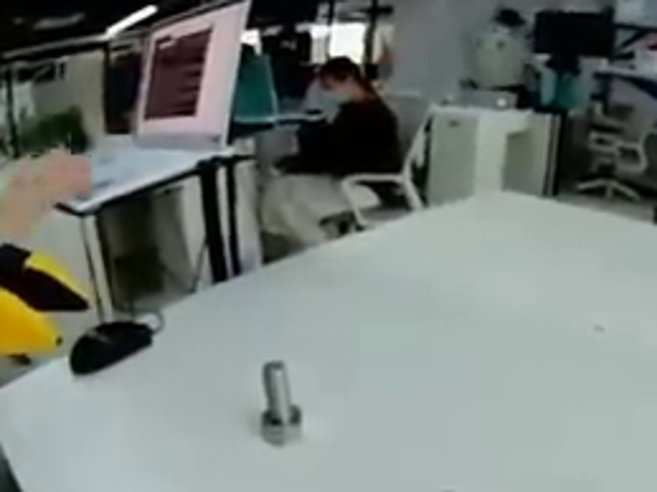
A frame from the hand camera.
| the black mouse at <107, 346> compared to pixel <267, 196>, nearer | The black mouse at <107, 346> |
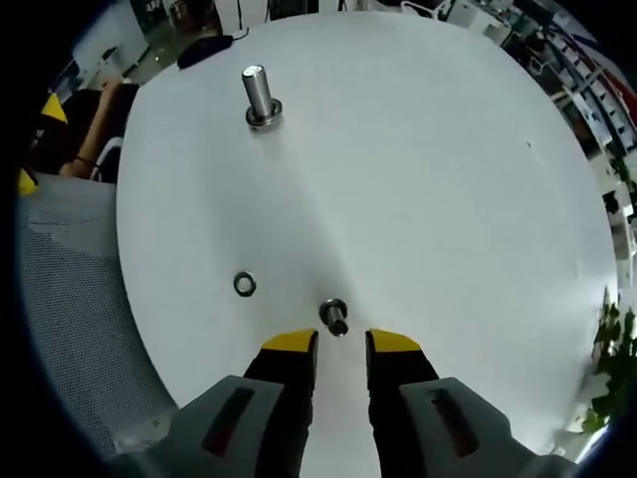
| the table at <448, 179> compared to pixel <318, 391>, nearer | Pixel <318, 391> |
